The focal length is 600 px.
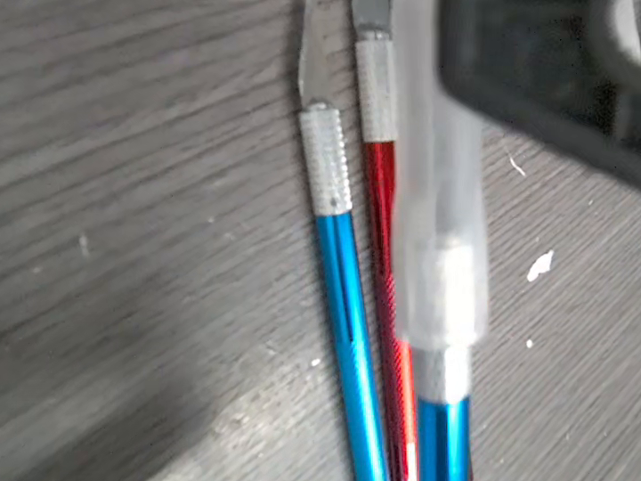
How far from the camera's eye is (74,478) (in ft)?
0.361

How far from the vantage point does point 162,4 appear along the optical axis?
0.111 meters

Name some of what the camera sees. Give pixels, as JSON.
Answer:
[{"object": "whitish protective cap", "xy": [436, 216]}]

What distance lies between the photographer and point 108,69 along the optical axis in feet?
0.352

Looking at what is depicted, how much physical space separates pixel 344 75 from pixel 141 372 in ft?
0.227

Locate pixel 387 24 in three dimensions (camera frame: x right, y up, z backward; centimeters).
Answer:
(1.5, 4.3, -12.9)

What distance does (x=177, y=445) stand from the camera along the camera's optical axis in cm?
11.9

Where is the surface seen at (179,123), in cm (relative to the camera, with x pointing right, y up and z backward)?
(-2.4, 1.9, -11.4)

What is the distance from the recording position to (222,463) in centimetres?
12.4

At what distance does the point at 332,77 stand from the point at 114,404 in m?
0.073

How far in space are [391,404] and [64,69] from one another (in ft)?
0.302

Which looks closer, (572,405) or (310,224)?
(310,224)

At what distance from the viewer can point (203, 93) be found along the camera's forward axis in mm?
116

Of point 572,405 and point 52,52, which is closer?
point 52,52

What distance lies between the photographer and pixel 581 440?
0.193m

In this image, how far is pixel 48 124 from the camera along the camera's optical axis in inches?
4.08

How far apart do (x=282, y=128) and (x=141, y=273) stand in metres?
0.038
